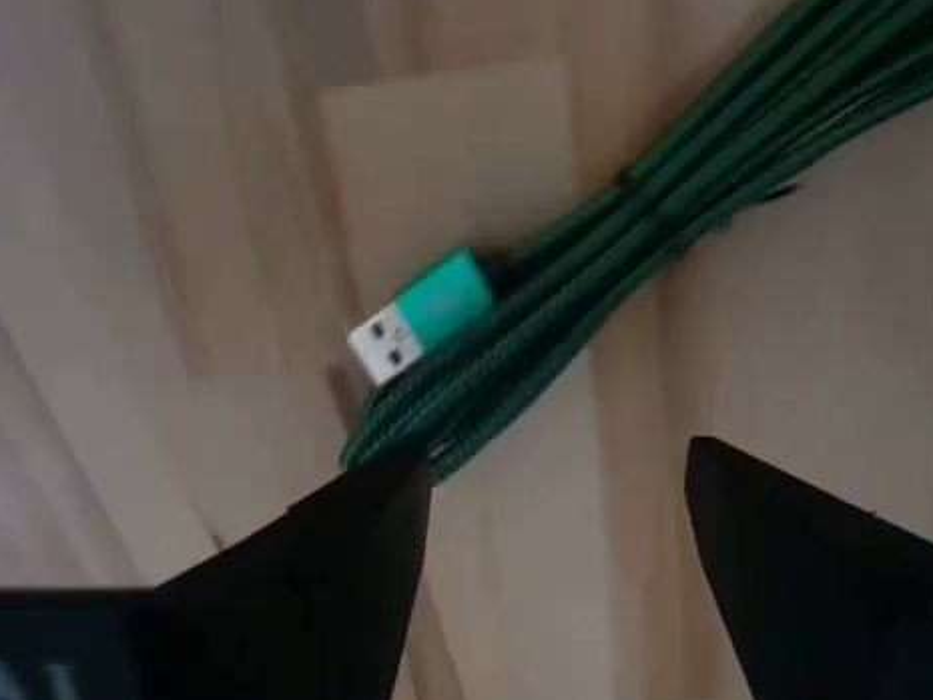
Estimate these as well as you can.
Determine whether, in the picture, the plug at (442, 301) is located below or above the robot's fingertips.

above

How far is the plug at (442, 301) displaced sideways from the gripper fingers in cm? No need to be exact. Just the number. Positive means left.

+2

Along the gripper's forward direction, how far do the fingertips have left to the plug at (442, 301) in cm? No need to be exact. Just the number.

2

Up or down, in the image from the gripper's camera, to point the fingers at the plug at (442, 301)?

up

